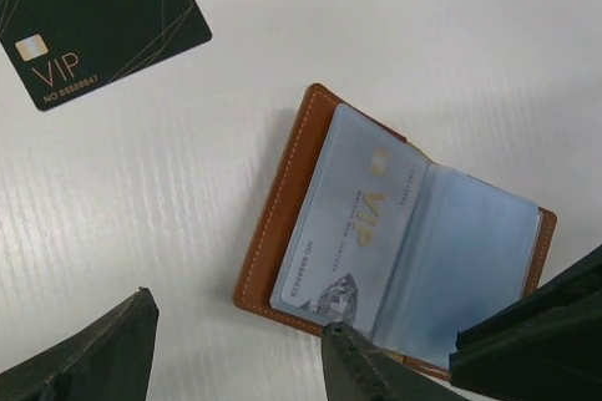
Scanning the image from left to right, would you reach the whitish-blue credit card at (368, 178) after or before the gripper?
After
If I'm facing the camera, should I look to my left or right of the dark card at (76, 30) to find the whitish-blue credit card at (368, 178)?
Left
